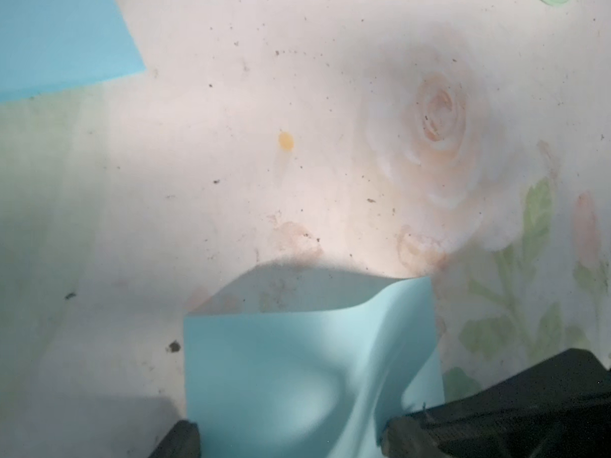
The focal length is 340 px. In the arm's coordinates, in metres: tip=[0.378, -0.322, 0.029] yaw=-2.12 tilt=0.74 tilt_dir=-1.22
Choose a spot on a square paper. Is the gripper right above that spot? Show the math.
Square paper: pixel (291, 379)
Going straight down, the gripper lands at: (273, 407)
Offset right in the image ~ 0.007 m
Offset up in the image ~ 0.006 m
Image right, in the arm's axes = (cos(yaw), sin(yaw)) = (cos(-2.12), sin(-2.12)) = (-0.522, -0.853)
Image up, in the arm's axes = (-sin(yaw), cos(yaw)) = (0.853, -0.522)
Move = offset right * image right + offset up * image up = 0.007 * (-0.522, -0.853) + 0.006 * (0.853, -0.522) = (0.001, -0.009) m
Target = tip + move = (0.378, -0.322) + (0.001, -0.009) = (0.379, -0.331) m
Distance to move = sqrt(0.001**2 + (-0.009)**2) = 0.009 m
Lined up (within 0.02 m)? 0.009 < 0.02, so yes
